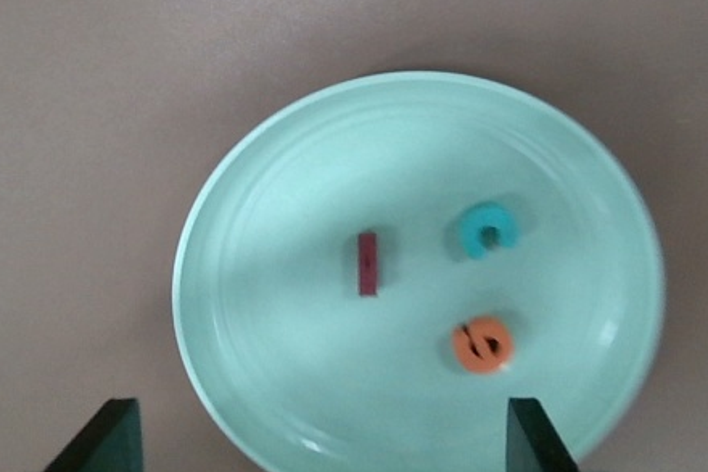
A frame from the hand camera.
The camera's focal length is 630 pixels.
Do you know how far the fingertips are from the green plate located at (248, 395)?
(A) 0.05 m
(B) 0.08 m
(C) 0.17 m
(D) 0.12 m
D
